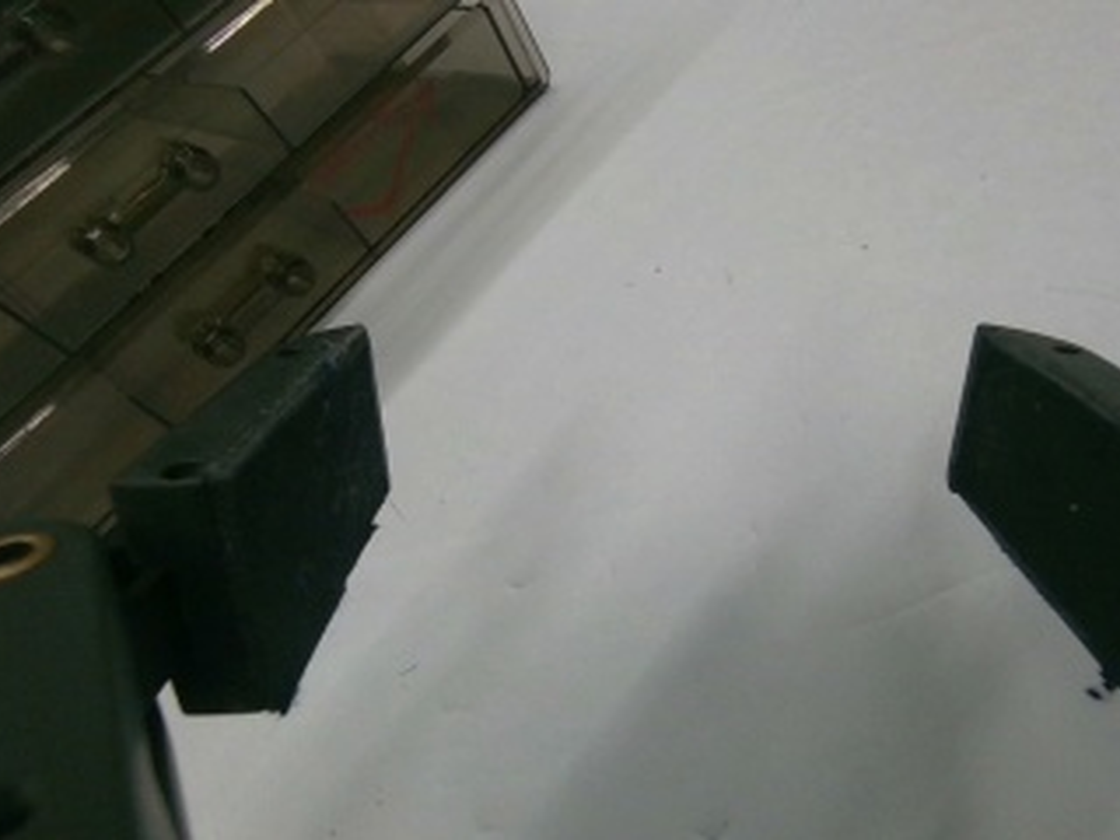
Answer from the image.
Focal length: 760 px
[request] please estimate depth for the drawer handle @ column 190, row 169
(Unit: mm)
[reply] 174 millimetres
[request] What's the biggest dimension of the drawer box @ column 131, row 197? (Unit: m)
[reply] 0.069 metres
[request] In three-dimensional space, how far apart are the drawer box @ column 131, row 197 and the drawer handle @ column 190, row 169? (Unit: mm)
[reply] 14 millimetres
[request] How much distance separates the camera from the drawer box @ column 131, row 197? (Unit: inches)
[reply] 6.6 inches
